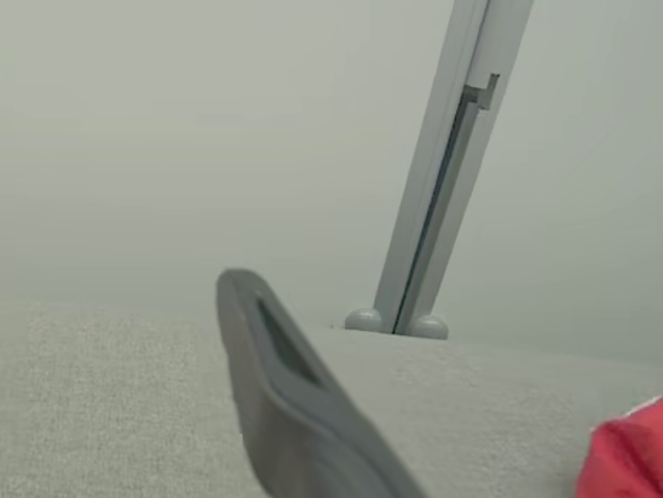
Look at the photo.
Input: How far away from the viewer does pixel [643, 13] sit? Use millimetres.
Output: 731
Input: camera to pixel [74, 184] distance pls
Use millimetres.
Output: 671
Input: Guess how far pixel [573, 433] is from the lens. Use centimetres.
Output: 41.5
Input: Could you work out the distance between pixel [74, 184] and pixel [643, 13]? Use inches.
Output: 21.4
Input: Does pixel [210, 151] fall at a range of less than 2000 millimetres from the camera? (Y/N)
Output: Y
